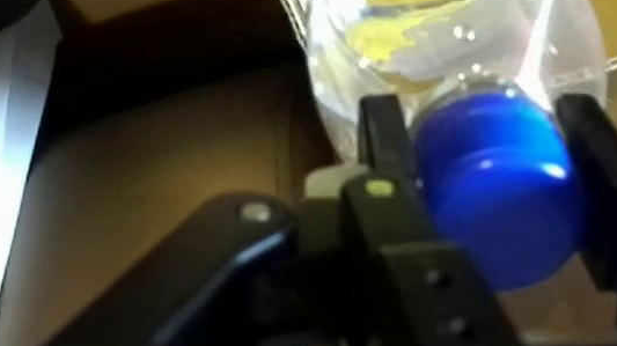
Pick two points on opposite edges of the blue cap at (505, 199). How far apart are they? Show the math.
Real size ≈ 3.6 cm
Endpoints: (464, 98), (538, 281)
Size in the image = √((538 − 464)² + (281 − 98)²) = 197 px
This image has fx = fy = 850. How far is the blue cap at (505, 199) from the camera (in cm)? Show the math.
Depth = focal length × real size / size in the image = 850 × 3.6 / 197 = 15.5 cm
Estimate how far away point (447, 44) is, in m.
0.18
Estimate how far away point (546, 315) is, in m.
0.22
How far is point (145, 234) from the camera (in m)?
0.32
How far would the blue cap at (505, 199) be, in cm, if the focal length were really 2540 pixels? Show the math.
Depth = focal length × real size / size in the image = 2540 × 3.6 / 197 = 46.4 cm
